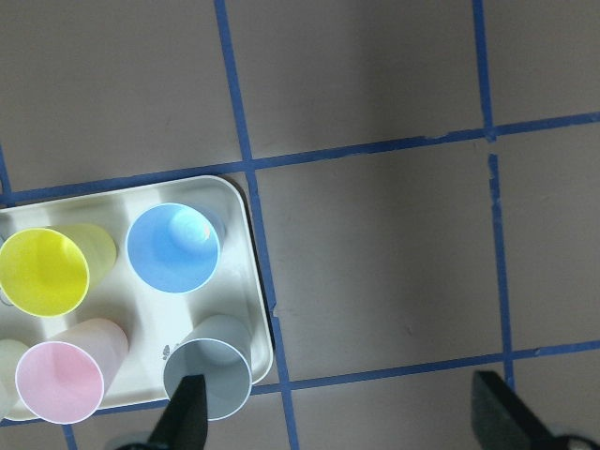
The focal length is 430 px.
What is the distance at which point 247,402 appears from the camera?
1.532ft

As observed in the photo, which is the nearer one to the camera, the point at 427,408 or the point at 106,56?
the point at 106,56

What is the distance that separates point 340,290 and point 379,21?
0.264 meters

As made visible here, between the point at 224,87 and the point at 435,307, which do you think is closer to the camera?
the point at 224,87

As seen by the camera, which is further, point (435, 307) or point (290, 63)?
point (435, 307)

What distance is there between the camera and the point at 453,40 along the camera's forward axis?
41.1 centimetres

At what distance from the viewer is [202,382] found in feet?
0.466

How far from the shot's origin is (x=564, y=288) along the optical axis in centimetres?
45.4

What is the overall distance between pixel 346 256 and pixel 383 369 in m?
0.132

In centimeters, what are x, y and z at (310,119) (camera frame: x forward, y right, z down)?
(42.0, 0.8, -10.4)

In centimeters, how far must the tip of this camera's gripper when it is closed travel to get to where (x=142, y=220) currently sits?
25.6

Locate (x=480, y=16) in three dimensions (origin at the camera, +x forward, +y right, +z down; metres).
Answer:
(0.408, 0.167, -0.198)

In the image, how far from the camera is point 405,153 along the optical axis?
1.402 ft

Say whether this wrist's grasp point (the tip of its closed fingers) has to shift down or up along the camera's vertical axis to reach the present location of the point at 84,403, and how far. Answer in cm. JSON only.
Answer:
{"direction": "down", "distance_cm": 9.5}

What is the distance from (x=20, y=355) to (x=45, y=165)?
0.619 feet

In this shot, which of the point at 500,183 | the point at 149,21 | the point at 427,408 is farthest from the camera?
the point at 427,408

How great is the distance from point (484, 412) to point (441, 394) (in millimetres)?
370

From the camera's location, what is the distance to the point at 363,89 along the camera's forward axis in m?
0.417

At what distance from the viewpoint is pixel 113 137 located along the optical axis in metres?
0.419

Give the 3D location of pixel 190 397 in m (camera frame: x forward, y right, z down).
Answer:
(0.129, -0.033, 0.051)

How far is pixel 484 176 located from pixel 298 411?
0.313m

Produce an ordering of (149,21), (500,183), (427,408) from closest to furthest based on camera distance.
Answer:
(149,21) < (500,183) < (427,408)

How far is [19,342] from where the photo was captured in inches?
17.40

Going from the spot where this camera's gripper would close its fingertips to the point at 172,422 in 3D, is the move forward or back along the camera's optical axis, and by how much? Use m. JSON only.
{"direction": "back", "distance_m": 0.044}

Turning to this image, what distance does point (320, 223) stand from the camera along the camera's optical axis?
17.22 inches

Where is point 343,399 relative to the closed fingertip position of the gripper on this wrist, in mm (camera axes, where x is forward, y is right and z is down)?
(309, 32, 129)

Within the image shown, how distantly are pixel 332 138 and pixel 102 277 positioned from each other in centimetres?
25.1
